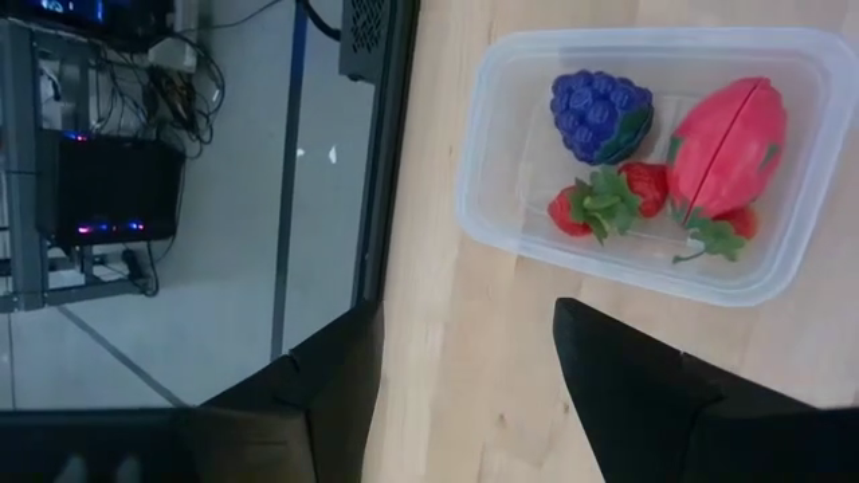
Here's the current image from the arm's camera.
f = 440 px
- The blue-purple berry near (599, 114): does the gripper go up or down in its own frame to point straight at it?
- Up.
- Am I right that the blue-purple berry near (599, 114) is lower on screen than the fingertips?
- No.
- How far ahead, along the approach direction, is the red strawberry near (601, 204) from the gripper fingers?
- About 13.6cm.
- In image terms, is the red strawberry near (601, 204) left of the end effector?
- No.
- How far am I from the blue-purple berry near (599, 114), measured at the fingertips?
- About 16.1cm.
